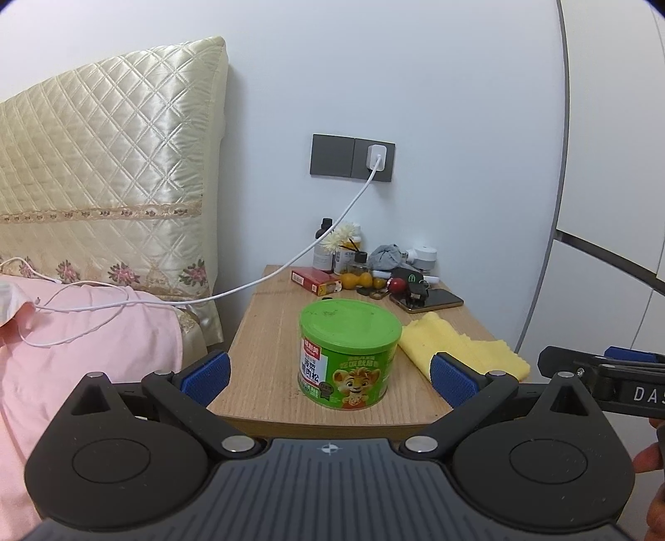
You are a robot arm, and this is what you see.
| the phone at x=432, y=299 vs the green round can at x=349, y=353 nearer | green round can |
| sensor-to-bed at x=84, y=355 distance (cm) | 30.7 |
| the phone at x=432, y=299–the red box at x=311, y=281 distance (cm) | 22.3 |
| d(the wooden bedside table at x=266, y=333, the green round can at x=349, y=353) (cm) | 17.7 |
| depth at pixel x=371, y=405 (cm) | 29.4 |
| the red box at x=311, y=281 observed depth (cm) | 54.6 |
| dist pixel x=498, y=208 to the yellow cloth at x=457, y=347 (cm) | 44.1 |
| distance from camera to the wooden bedside table at x=266, y=333 (cm) | 40.6 |
